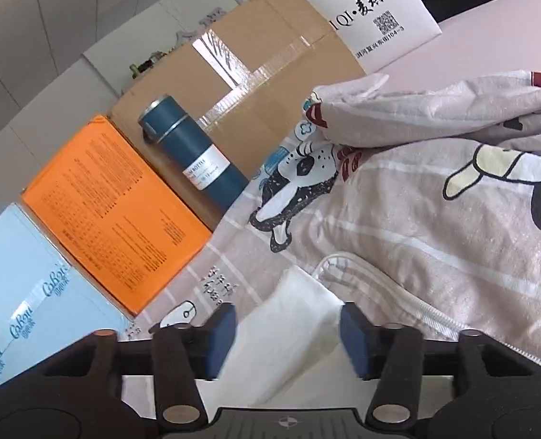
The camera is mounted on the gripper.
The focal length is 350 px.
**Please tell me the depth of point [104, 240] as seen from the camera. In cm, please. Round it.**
55cm.

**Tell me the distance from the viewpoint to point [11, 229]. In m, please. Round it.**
0.44m.

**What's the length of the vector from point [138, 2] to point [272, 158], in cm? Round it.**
418cm.

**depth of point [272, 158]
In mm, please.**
484mm.

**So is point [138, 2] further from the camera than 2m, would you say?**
Yep.

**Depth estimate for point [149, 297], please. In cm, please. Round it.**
57cm.

